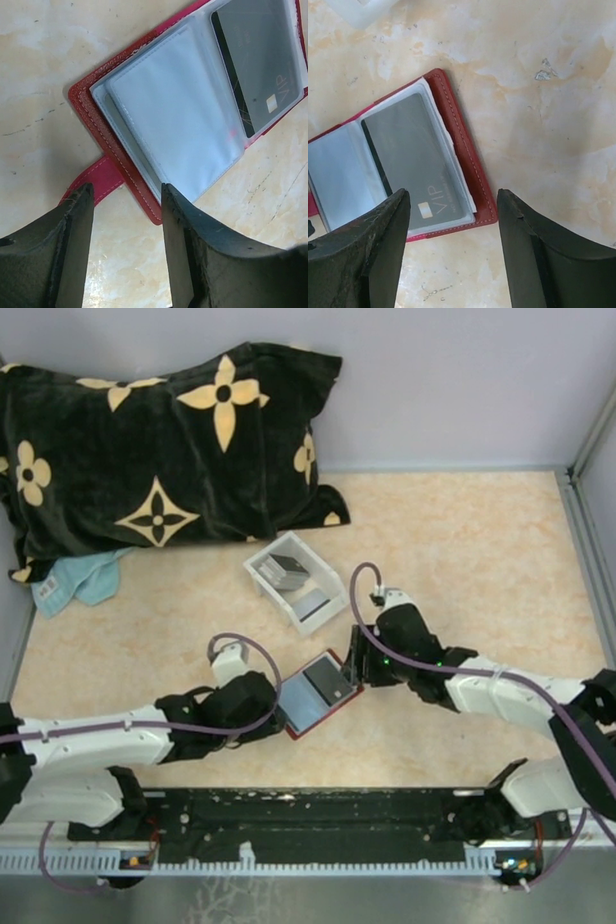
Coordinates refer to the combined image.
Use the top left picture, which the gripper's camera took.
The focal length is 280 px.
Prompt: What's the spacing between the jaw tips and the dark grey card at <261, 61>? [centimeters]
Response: 11.7 cm

